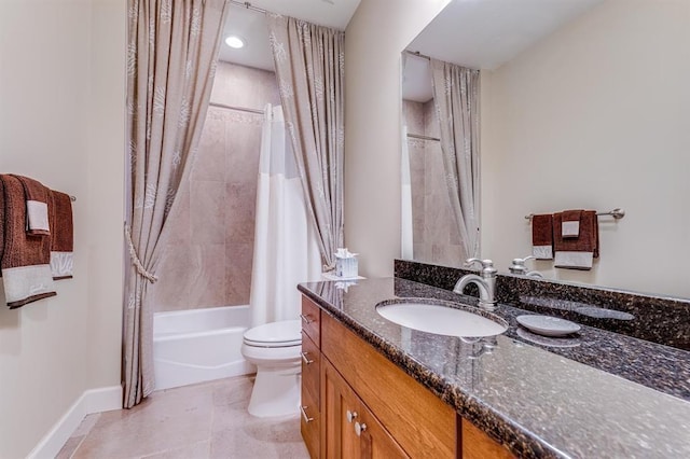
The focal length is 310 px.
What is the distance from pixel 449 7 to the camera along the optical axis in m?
1.34

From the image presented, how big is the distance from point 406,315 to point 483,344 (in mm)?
456

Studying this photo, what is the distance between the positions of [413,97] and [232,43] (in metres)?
1.76

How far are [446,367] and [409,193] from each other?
1.21m

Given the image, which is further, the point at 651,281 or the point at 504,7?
the point at 504,7

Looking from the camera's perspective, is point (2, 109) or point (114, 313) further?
point (114, 313)

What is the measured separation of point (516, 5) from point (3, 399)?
7.60 feet

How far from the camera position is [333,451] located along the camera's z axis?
1062 mm

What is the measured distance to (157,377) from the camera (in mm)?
2027

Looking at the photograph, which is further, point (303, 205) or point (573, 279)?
point (303, 205)

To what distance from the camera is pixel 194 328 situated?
2.62 m

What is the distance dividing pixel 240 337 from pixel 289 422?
77 cm

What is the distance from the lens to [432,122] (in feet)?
4.91

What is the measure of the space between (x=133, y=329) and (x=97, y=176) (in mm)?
942

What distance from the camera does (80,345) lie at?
1729 mm

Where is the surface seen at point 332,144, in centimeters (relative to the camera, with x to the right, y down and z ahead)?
(-10, -65, 236)

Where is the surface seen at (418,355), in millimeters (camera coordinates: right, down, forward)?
(147, 250, 609)

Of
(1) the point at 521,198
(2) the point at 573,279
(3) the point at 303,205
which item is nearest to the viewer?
(2) the point at 573,279

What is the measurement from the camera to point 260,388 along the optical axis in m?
1.79

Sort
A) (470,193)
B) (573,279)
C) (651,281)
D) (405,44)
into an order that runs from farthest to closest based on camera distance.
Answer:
(405,44), (470,193), (573,279), (651,281)

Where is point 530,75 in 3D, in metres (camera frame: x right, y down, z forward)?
(0.62, -0.51, 1.01)

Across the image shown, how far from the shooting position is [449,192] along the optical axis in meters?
1.41

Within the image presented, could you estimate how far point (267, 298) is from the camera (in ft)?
7.30
